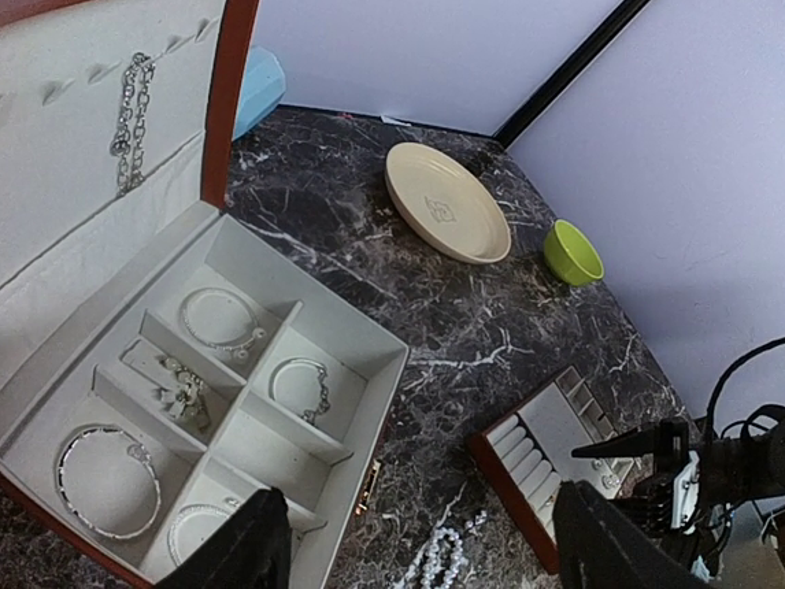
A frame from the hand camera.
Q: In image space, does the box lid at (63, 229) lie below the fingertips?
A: No.
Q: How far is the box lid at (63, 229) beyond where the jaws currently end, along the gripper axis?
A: Roughly 10.4 centimetres.
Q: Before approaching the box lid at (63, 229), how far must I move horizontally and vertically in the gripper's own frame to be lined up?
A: Left 16.5 centimetres; up 2.9 centimetres.
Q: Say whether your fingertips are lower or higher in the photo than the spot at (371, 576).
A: Higher.
